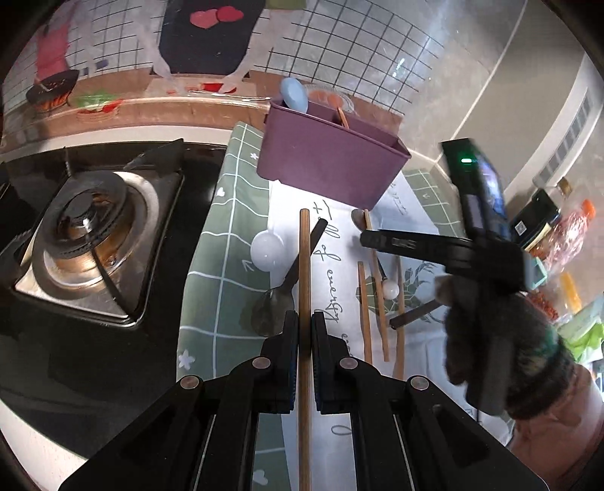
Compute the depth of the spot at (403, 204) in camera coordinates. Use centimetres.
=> 38.6 centimetres from the camera.
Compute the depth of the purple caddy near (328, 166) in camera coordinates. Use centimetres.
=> 27.9 centimetres from the camera.
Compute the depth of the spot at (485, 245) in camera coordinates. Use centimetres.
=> 11.4 centimetres from the camera.
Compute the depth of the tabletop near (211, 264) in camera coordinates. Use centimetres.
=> 18.8 centimetres from the camera.
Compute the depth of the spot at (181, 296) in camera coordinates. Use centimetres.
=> 17.6 centimetres from the camera.
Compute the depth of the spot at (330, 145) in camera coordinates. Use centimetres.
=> 25.4 centimetres from the camera.
